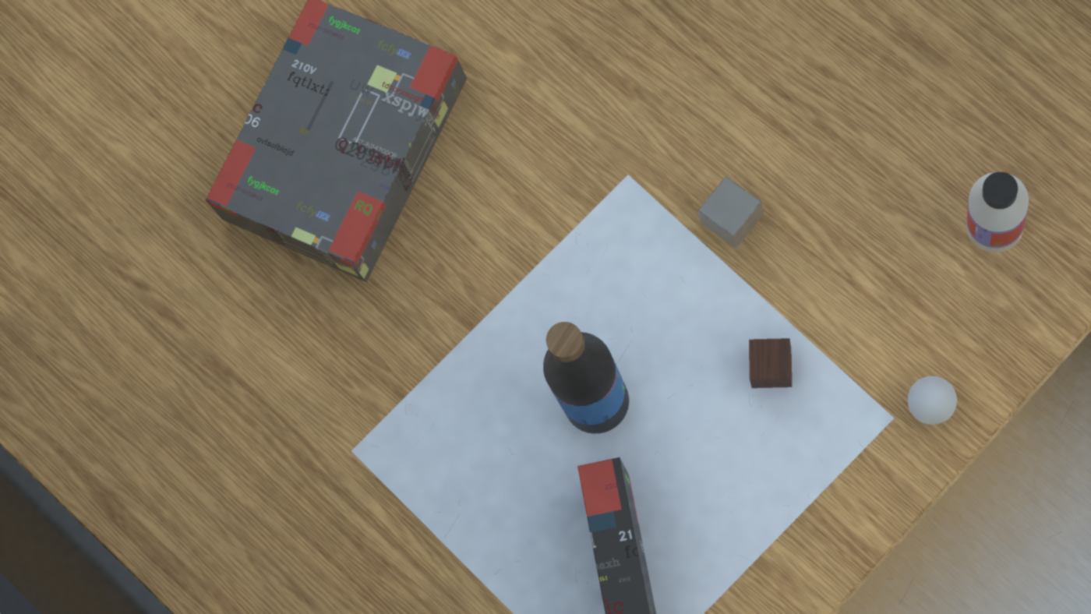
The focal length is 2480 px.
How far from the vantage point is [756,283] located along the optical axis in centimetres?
225.1

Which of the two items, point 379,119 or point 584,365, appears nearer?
point 584,365

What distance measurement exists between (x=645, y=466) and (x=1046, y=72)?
20.26 inches

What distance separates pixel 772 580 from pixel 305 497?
0.430 meters

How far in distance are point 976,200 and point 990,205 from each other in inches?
0.87

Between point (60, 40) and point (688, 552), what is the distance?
791 mm

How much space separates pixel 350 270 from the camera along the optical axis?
228.1 centimetres

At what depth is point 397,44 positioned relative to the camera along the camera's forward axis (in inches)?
90.12

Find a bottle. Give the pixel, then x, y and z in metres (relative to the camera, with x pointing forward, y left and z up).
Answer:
[997, 212], at (2.143, -0.390, 0.082)

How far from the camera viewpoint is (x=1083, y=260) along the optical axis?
221.7 centimetres

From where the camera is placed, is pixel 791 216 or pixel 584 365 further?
pixel 791 216

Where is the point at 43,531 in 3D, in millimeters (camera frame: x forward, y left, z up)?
(2142, 434, -193)

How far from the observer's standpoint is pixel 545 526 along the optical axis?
87.36 inches

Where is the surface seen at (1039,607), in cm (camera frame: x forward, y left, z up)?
(293.4, -58.5, -35.5)

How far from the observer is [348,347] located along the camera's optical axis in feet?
7.505

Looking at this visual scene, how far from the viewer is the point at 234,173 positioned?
7.472 ft

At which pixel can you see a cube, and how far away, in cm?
(770, 363), 219.2 cm

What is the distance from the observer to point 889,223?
7.379 ft
